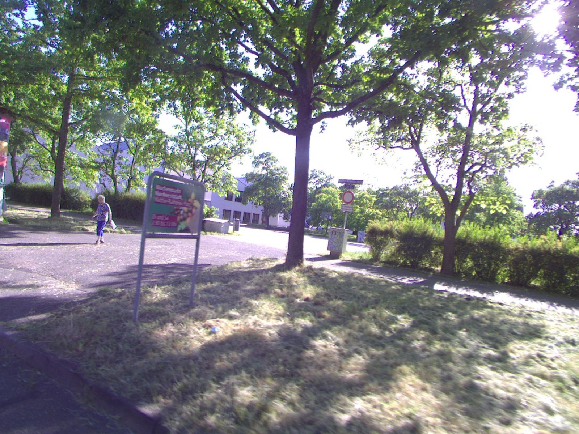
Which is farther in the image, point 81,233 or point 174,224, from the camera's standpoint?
point 81,233

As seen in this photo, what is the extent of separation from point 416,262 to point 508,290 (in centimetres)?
370

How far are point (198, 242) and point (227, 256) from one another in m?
7.54

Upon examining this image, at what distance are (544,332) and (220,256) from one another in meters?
8.96

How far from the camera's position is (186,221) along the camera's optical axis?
4479mm

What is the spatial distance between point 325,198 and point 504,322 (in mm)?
55425

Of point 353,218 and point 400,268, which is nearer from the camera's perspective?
point 400,268

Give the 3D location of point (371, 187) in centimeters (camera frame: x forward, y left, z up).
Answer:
(7115, -1595, 560)

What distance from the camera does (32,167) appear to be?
34100 mm

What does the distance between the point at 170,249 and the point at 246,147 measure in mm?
11895

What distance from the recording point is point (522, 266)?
538 inches

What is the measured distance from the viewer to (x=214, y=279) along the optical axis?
271 inches

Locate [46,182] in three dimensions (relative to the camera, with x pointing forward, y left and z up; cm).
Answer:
(3623, 2562, 356)

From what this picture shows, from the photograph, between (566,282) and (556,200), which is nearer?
(566,282)

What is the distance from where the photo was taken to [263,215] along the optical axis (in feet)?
199

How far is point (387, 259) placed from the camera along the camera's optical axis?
16.0m

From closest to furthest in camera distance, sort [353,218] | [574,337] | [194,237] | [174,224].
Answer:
[174,224]
[194,237]
[574,337]
[353,218]

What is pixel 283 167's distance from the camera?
62723 mm

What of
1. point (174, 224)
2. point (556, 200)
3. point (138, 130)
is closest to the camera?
point (174, 224)

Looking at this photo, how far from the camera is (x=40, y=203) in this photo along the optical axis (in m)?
29.9

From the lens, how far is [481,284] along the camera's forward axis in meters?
12.8

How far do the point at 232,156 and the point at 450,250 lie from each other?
1313 centimetres

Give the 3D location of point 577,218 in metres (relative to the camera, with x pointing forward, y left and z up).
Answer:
(48.40, -37.08, -0.23)
